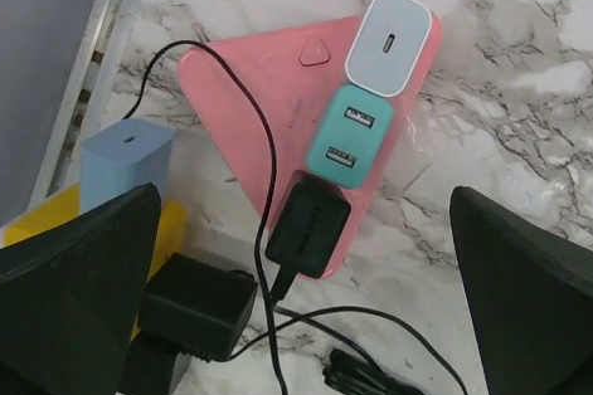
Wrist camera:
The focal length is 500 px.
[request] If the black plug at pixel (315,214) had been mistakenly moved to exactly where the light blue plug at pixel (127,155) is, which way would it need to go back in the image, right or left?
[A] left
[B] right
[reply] [B]
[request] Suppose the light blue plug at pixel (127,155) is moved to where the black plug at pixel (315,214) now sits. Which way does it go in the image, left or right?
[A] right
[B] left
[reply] [A]
